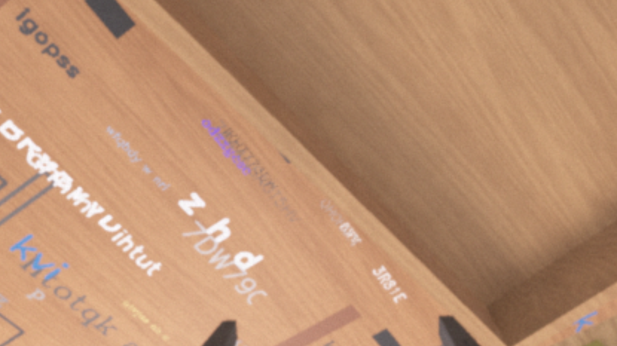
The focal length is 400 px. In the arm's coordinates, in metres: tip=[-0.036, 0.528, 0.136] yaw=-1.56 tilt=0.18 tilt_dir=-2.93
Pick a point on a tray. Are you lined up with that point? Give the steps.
Tray: at (443, 58)
Going straight down, the gripper lands at: (330, 227)
Error right in the image ≈ 0.047 m
Error up in the image ≈ 0.077 m
Image right, in the arm's axes = (cos(yaw), sin(yaw)) = (cos(-1.56), sin(-1.56)) = (0.011, -1.000)
Image up, in the arm's axes = (-sin(yaw), cos(yaw)) = (1.000, 0.011)
Move = error right × image right + error up × image up = 0.047 × (0.011, -1.000) + 0.077 × (1.000, 0.011) = (0.078, -0.046) m
Goal = tip + move = (-0.036, 0.528) + (0.078, -0.046) = (0.042, 0.482) m
Length of the move = √(0.078² + (-0.046)²) = 0.091 m
Lined up (within 0.02 m)? 0.091 ≥ 0.02, so no
